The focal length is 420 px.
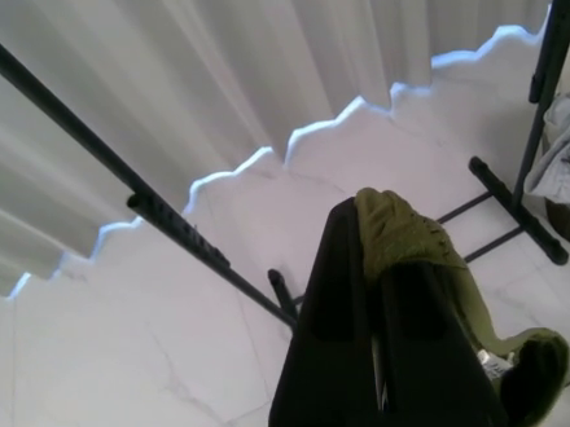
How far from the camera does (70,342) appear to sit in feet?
4.752

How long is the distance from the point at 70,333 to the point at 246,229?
2.262ft

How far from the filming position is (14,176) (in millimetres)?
1338

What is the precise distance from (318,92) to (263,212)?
452 millimetres

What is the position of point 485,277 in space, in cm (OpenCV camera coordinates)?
(55.1, 17.6, 109.3)

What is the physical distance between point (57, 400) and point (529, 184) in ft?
4.848

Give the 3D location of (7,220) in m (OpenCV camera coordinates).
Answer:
(-0.879, 0.024, 1.409)

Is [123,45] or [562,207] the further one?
[123,45]

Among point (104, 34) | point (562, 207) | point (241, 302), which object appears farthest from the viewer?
point (241, 302)

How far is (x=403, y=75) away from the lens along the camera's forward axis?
1462 mm

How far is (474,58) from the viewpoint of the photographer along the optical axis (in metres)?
1.481

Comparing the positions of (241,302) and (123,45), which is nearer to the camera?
(123,45)

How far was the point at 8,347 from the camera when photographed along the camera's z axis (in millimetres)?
1523

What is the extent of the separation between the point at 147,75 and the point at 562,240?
1239 mm

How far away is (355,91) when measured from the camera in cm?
149.8

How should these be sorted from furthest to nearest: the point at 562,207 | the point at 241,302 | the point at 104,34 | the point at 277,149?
the point at 277,149 > the point at 241,302 > the point at 104,34 > the point at 562,207

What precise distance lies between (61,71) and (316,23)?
69.8cm

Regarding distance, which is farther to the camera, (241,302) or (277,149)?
(277,149)

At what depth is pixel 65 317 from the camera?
59.37 inches

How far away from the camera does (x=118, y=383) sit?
51.76 inches

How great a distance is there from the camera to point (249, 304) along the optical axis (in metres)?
1.296

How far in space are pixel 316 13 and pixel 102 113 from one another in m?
0.674

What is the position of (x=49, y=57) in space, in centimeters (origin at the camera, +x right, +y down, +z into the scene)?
(-57.0, -38.2, 107.7)
